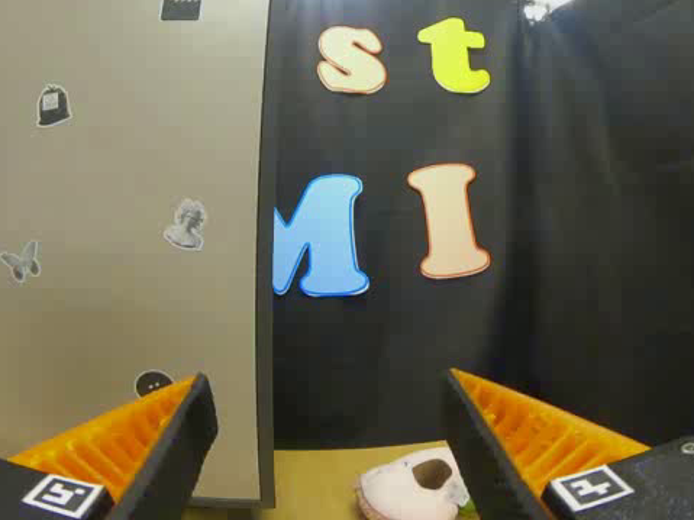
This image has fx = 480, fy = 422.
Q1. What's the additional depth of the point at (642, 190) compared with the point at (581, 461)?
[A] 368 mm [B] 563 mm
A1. B

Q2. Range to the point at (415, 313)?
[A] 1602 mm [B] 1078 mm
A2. B

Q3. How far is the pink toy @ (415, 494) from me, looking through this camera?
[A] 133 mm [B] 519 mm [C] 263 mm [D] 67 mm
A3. B

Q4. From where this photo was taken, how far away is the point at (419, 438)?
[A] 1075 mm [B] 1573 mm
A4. A

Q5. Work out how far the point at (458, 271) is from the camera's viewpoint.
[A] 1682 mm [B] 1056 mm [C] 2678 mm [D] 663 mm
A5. B

